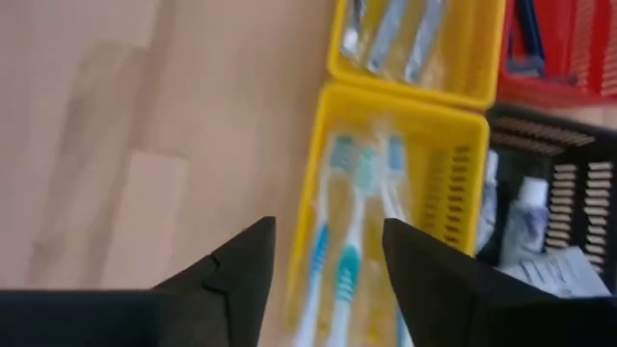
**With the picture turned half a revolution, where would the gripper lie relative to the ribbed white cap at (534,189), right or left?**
Right.

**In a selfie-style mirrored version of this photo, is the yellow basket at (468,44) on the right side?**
No.

